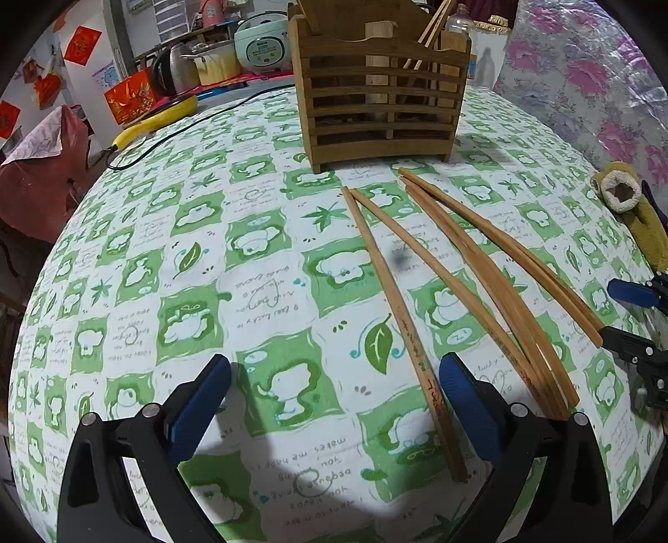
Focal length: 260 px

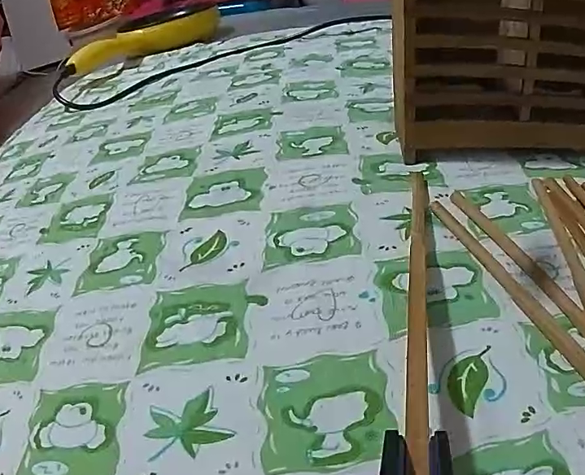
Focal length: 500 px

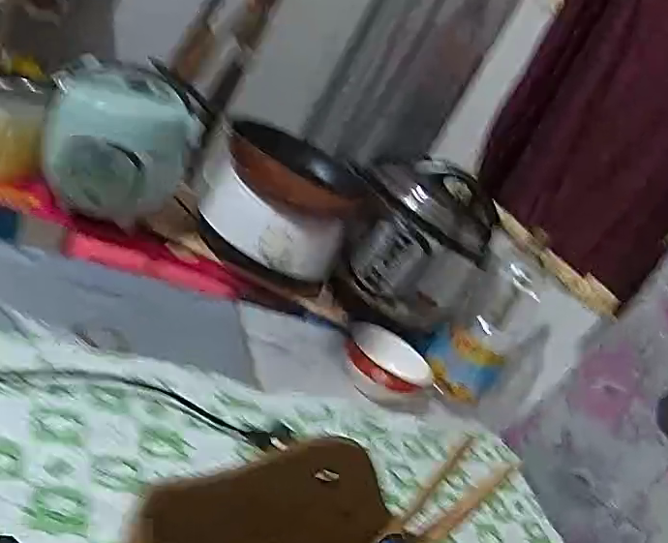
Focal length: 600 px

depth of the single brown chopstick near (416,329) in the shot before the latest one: 6.4 in
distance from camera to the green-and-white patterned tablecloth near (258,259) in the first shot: 5.9 in
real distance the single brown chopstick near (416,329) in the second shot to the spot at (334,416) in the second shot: 1.6 in
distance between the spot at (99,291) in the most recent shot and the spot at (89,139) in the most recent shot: 8.6 in
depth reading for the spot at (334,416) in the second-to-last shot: 5.9 in
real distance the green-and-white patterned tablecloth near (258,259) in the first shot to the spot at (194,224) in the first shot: 2.8 in
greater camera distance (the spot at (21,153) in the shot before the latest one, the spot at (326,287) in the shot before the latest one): The spot at (21,153) in the shot before the latest one
